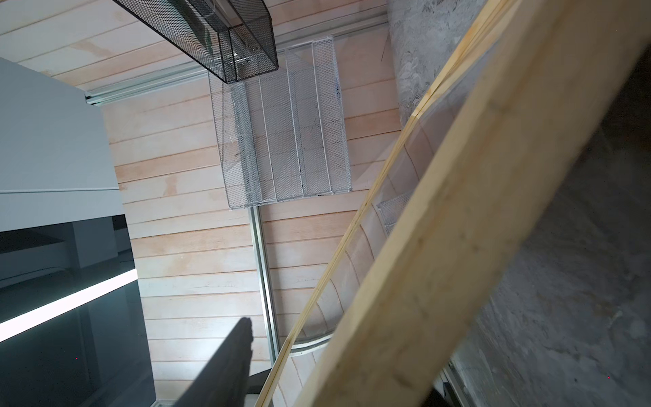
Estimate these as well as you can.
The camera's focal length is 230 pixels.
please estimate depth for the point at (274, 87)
around 63.2 cm
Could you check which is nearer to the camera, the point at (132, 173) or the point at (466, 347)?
the point at (466, 347)
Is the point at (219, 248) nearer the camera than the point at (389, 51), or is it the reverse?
the point at (389, 51)
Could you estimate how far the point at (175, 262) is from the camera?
around 78.0 cm
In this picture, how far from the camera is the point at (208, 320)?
around 77.3 cm
